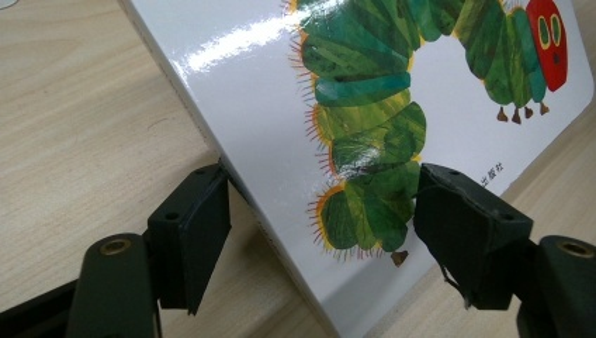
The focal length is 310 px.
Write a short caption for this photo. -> Gripper over a caterpillar picture book
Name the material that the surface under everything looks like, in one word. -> Wood
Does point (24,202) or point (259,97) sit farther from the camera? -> Point (24,202).
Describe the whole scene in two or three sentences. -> A white book with a green caterpillar with a red head on its cover lies at an angle on a light wood-grain surface. Two black gripper fingers reach in from the lower left and lower right, on either side of the book's near corner. Light reflects off the glossy cover.
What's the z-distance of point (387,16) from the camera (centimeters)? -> 9.5 cm.
